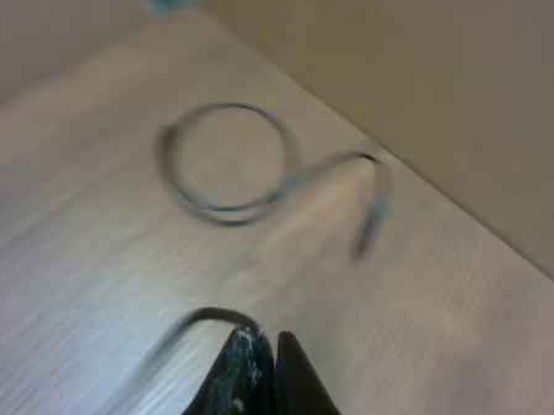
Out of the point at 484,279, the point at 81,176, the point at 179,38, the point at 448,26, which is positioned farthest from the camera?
the point at 179,38

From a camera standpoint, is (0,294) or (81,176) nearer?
(0,294)

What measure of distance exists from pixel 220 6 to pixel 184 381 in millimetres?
527

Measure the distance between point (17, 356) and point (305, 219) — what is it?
1.117ft

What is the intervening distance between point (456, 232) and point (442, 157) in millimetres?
103

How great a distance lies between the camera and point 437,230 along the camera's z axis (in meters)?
0.532

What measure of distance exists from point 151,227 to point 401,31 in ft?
1.181

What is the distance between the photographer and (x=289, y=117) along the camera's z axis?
57.2 centimetres

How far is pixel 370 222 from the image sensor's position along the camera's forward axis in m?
0.520

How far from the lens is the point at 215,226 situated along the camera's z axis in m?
0.480

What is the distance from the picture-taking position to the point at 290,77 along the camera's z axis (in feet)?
1.982

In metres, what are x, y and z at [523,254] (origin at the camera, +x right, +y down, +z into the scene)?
(0.335, 0.064, 0.540)

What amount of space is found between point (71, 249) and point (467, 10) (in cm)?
47.8

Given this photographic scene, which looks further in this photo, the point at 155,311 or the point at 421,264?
the point at 421,264

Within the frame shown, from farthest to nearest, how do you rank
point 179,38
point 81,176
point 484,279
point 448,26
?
point 179,38 → point 484,279 → point 81,176 → point 448,26

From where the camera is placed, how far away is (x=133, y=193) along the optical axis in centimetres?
48.0

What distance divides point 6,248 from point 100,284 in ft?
0.359

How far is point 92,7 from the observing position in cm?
52.1

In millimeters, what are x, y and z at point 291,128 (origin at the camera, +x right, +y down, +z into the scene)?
(21, -112, 564)

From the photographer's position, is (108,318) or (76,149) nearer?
(108,318)

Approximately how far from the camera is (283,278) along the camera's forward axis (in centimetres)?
46.7

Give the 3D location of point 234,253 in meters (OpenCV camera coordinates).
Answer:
(-0.051, 0.054, 0.470)

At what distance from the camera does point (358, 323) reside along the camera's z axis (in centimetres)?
45.9
